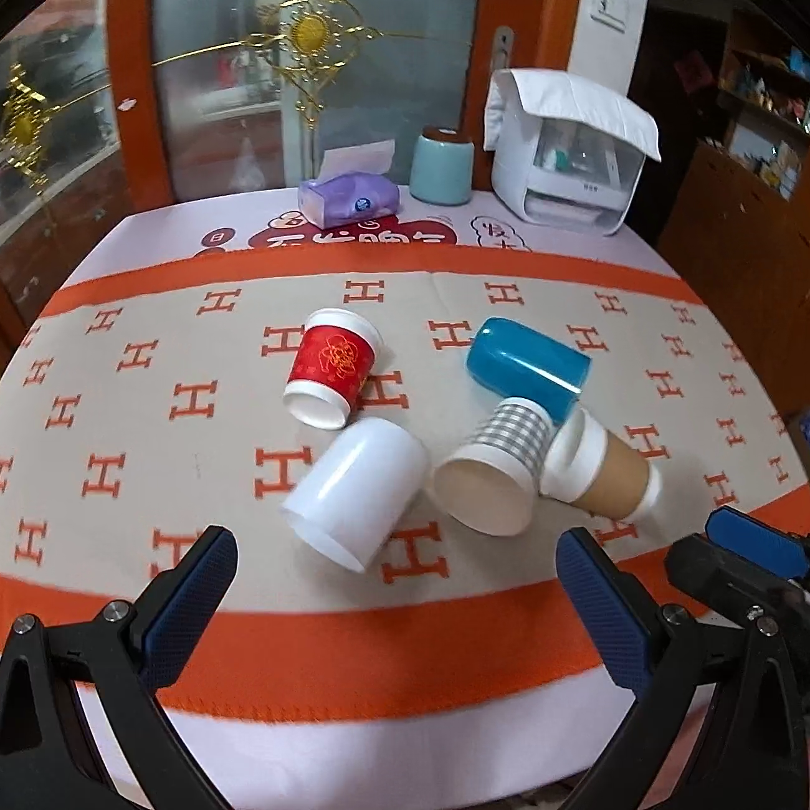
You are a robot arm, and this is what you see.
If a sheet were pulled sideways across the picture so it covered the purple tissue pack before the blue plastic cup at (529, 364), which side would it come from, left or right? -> Left
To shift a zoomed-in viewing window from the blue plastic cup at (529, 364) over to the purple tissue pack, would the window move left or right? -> Left
